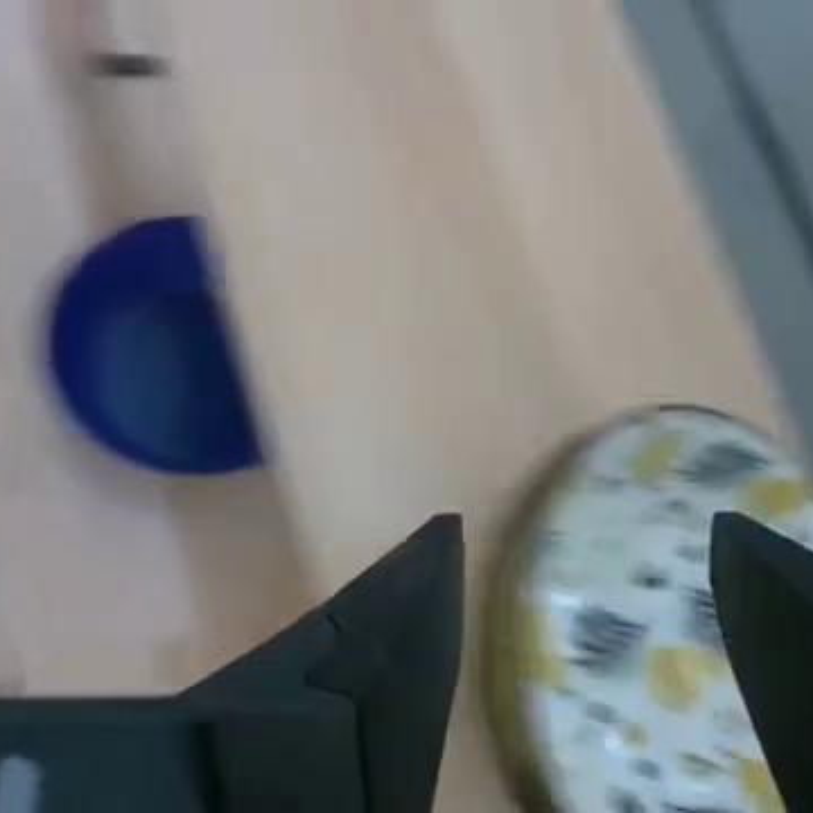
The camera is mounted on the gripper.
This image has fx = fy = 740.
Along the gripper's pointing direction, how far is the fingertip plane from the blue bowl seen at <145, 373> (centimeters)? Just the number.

22.3

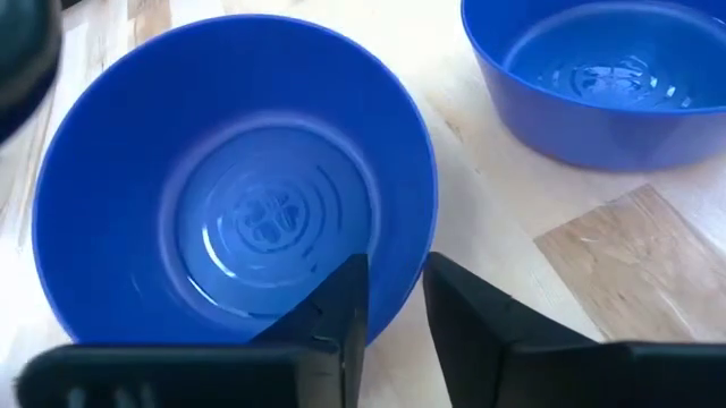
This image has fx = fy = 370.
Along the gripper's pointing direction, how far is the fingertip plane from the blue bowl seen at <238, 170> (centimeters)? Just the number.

5.1

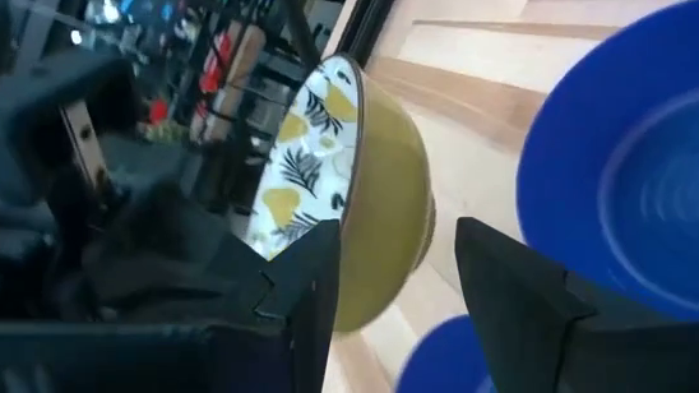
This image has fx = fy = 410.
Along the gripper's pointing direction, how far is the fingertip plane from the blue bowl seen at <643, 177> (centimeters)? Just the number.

7.7

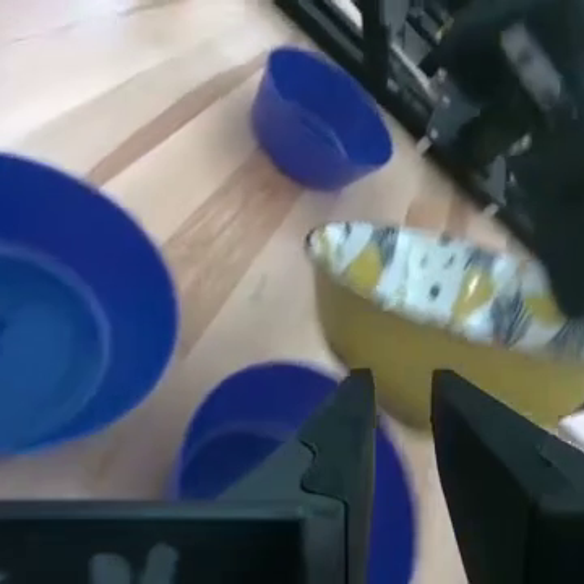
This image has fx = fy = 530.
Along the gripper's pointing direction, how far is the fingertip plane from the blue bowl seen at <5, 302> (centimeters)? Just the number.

10.5

